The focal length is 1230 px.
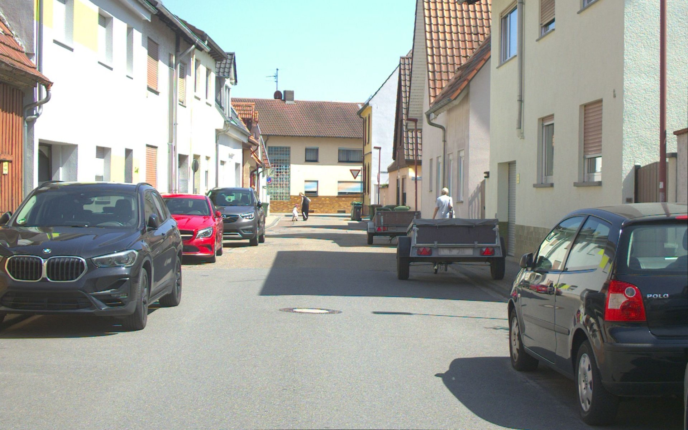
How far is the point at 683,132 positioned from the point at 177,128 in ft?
69.7

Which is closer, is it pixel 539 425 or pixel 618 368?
pixel 618 368

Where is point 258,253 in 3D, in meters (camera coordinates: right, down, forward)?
(-1.96, 1.01, 28.91)

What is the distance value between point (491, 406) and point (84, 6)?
17.1 meters

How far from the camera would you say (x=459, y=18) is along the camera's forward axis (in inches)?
1608

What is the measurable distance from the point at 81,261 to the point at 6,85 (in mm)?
7243

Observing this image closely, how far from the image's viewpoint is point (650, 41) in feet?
56.5

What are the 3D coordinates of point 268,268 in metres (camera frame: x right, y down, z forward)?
(-1.41, 1.12, 23.71)

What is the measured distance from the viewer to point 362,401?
8.88 metres

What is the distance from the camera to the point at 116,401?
885cm

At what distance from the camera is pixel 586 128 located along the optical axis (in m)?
20.4

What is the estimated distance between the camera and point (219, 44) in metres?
41.0

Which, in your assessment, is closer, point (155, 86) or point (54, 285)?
point (54, 285)

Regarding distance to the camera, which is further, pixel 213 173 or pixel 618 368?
pixel 213 173

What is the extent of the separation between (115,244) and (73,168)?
11897 millimetres

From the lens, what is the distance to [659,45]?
1722 cm

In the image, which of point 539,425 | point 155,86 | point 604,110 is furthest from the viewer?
point 155,86

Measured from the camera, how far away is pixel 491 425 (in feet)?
26.9

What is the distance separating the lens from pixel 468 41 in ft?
132

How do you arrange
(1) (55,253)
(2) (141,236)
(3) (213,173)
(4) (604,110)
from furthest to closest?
(3) (213,173) → (4) (604,110) → (2) (141,236) → (1) (55,253)

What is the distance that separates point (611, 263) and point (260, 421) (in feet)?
8.27

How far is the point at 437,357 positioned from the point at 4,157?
32.1 feet

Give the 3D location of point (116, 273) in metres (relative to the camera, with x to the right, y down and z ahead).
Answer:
(-2.33, 0.65, 12.67)
